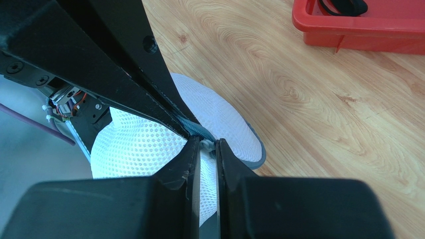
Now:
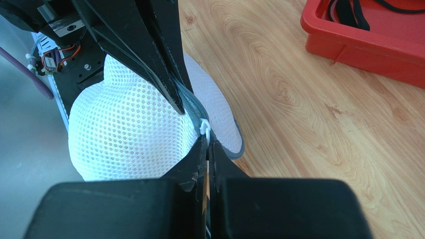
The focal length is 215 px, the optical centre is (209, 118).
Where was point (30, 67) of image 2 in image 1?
[49, 118]
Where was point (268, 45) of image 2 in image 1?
[265, 47]
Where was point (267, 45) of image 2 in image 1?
[264, 47]
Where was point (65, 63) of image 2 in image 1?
[78, 107]
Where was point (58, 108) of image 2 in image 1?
[81, 150]
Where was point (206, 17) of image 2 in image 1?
[197, 32]
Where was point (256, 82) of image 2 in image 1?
[261, 87]
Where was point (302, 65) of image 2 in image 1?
[304, 59]
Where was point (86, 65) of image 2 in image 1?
[97, 105]
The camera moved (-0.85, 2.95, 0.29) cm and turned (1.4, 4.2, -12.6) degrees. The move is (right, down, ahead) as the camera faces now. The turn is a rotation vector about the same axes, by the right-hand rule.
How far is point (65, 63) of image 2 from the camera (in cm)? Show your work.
Match in image 1: (78, 107)
Lens distortion: small
With the camera's turn undone = (78, 107) rotated by (-1.4, -4.2, 12.6) degrees = (61, 80)
Disparity in y = 80 - 63 = 17 px
Pixels from centre = 80 - 118 = -38 px
Depth = (focal length * move down - pixels from centre * move ahead) / disparity = (215 * 2.95 - (-38) * 0.29) / 17 = (634.25 - (-11.02)) / 17 = 645.27 / 17 = 38.0 cm
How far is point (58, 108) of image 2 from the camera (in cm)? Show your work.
Match in image 1: (81, 150)
Lens distortion: small
With the camera's turn undone = (81, 150) rotated by (-1.4, -4.2, 12.6) degrees = (54, 125)
Disparity in y = 125 - 108 = 17 px
Pixels from centre = 125 - 118 = 7 px
Depth = (focal length * move down - pixels from centre * move ahead) / disparity = (215 * 2.95 - 7 * 0.29) / 17 = (634.25 - 2.03) / 17 = 632.22 / 17 = 37.2 cm
